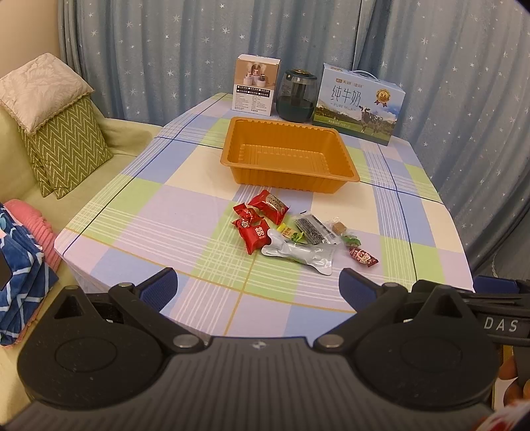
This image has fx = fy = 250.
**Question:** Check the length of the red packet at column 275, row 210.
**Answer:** Physically, the red packet at column 275, row 210 is about 0.060 meters in length.

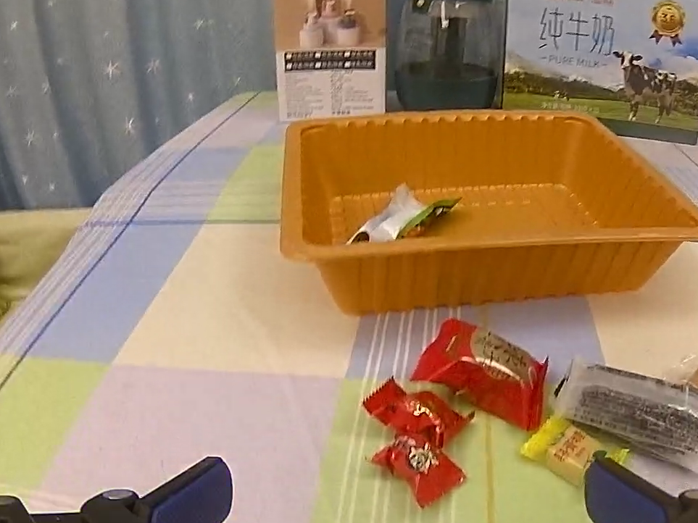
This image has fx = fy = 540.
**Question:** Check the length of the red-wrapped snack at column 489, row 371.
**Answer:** Physically, the red-wrapped snack at column 489, row 371 is about 0.063 meters in length.

